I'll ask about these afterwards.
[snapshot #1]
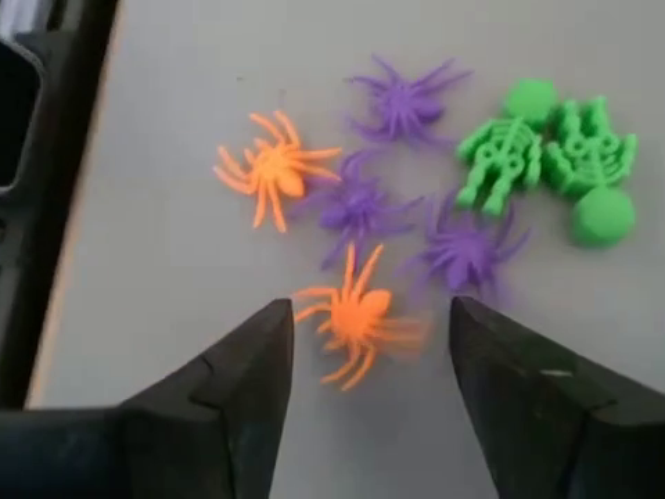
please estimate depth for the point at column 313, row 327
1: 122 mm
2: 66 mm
1
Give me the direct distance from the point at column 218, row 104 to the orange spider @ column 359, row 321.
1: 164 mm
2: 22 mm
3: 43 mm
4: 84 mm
4
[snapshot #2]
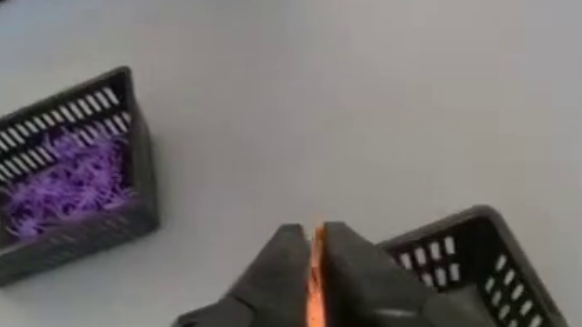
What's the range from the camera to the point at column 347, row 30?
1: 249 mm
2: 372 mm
2
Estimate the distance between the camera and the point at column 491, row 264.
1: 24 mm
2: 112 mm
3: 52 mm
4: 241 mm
4
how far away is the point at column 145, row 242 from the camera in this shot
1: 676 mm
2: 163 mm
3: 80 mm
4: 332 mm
4
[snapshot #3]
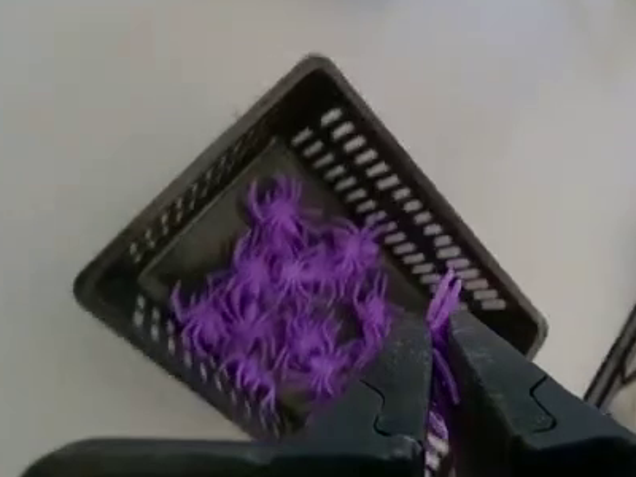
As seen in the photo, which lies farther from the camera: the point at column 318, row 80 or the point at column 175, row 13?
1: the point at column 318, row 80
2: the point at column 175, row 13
2
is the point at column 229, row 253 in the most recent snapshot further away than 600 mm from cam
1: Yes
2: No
2
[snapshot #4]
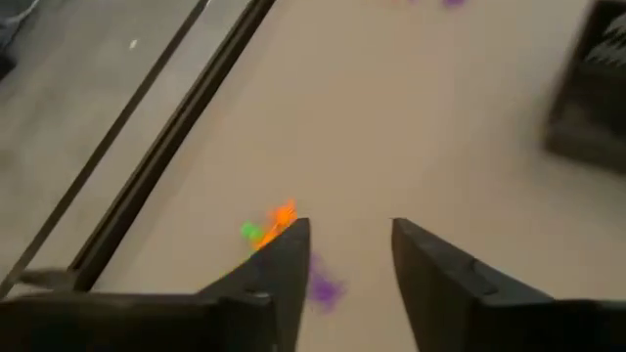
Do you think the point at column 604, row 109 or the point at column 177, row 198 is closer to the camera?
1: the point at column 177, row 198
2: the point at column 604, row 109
2
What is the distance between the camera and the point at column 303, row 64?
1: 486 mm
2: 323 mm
2
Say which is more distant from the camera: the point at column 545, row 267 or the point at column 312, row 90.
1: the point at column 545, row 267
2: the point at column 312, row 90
2
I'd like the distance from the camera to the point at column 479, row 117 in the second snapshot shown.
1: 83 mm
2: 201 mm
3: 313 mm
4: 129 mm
3
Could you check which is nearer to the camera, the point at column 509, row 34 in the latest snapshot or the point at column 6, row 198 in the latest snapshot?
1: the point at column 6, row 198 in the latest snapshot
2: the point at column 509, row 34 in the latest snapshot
2
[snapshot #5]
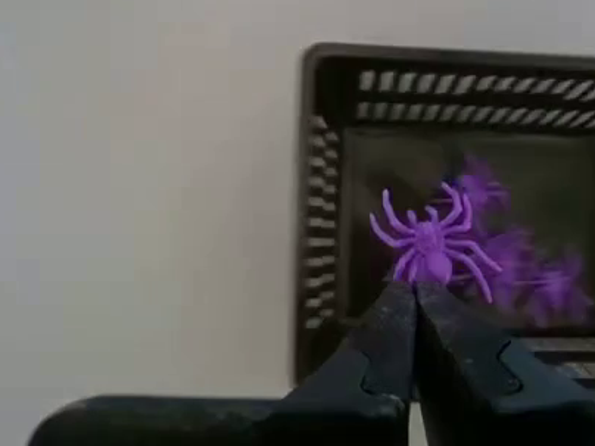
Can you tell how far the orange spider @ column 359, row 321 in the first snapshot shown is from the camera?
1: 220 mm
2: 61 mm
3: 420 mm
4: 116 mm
4
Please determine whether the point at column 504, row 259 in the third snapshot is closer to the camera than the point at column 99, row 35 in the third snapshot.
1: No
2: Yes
1
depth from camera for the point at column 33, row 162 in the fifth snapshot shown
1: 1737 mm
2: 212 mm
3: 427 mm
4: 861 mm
2
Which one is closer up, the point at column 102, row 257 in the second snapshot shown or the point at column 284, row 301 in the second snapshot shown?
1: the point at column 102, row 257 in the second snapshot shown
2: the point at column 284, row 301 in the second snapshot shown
2
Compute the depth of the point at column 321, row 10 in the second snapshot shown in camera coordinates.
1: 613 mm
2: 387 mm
2
